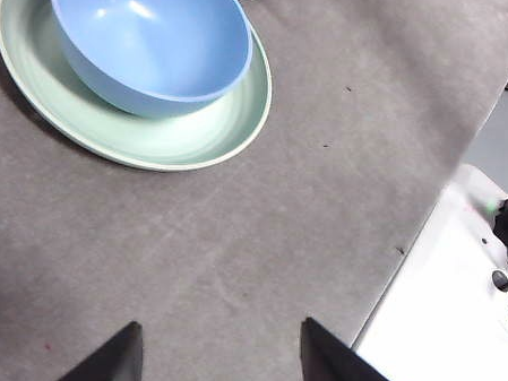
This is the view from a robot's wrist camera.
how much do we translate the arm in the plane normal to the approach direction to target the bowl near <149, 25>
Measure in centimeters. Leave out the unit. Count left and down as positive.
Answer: +5.9, -6.7
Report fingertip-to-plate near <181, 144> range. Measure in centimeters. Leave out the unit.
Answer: 26.2
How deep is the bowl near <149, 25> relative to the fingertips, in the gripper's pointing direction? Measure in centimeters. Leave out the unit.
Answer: 32.5
